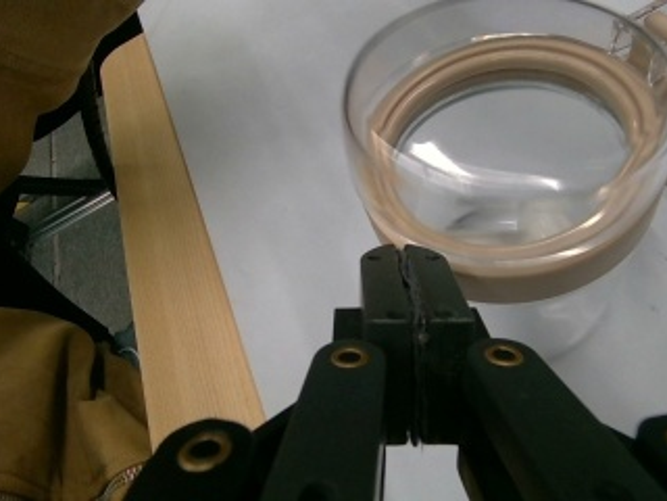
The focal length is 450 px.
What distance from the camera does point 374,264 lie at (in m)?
0.10

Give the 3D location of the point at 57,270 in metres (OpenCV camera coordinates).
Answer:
(-0.754, 0.054, 1.285)

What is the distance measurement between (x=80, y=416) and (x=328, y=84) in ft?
0.78

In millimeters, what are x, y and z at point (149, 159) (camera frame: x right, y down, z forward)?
(-124, -61, 314)

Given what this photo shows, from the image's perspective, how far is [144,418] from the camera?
0.825ft

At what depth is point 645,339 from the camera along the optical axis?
163mm

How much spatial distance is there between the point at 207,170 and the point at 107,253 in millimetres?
1086

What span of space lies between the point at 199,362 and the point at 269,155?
126 mm

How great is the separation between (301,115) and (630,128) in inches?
8.12

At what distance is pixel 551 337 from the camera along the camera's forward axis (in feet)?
0.57

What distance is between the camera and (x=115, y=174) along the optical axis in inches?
12.53

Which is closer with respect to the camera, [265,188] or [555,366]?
[555,366]

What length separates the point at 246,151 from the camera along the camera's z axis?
0.936 ft

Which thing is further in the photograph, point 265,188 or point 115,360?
point 115,360

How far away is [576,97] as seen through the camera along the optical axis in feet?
0.41

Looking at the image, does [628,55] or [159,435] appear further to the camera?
[159,435]

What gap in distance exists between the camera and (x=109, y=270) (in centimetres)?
121.0

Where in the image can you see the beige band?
(547,259)
